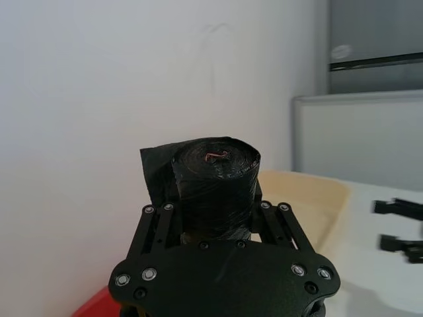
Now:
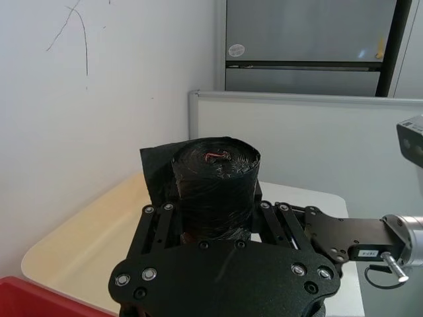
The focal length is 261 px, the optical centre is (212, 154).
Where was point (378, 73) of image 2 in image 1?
out of view
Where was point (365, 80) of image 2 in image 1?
out of view
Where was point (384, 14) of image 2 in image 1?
out of view
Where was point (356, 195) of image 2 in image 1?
out of view
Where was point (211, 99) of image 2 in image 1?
[316, 103]
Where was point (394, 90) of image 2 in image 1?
out of view
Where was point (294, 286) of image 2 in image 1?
on the gripper
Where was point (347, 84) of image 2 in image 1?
out of view
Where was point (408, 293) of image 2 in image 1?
out of view
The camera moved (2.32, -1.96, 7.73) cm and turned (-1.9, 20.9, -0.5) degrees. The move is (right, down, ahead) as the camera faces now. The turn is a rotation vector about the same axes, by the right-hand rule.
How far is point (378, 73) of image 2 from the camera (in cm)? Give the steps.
In image 1: out of view, so can't triangulate
Estimated depth ~ 108.4 cm
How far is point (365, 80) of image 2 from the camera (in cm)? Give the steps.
In image 1: out of view, so can't triangulate
Estimated depth ~ 110.8 cm
